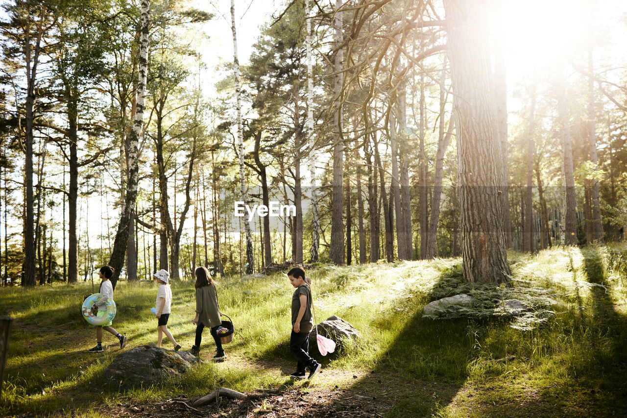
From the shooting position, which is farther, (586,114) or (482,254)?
(586,114)

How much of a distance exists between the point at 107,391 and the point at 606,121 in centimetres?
3247

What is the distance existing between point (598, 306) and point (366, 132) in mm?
4957

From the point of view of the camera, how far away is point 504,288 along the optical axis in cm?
645

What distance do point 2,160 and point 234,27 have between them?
53.3 feet

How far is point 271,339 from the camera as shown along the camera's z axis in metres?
7.13

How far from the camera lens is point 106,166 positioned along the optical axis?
23.5m

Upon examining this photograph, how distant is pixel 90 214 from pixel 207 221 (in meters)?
16.3

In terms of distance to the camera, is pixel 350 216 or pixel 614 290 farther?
pixel 350 216

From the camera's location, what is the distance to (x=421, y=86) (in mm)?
19312

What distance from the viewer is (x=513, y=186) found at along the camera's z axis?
105ft

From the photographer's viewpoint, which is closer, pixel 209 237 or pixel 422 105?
pixel 422 105

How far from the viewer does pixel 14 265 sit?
32.6 m

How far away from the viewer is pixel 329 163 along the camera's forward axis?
2892cm

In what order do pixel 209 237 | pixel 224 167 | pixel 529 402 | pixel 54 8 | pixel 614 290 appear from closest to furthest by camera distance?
pixel 529 402
pixel 614 290
pixel 54 8
pixel 224 167
pixel 209 237

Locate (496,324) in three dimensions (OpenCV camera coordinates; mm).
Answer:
(3085, 1936, 5871)

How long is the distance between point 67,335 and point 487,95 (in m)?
11.2

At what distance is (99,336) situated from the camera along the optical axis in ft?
24.0

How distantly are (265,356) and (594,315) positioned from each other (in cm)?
566

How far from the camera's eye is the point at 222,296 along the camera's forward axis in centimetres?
1178

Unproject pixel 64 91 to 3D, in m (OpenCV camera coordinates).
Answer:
(-11.98, -5.64, 16.83)

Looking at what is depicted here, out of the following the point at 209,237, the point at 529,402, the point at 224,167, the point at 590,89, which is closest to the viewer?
the point at 529,402

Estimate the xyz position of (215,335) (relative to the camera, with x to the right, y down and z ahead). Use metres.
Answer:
(-1.89, 2.43, 6.70)
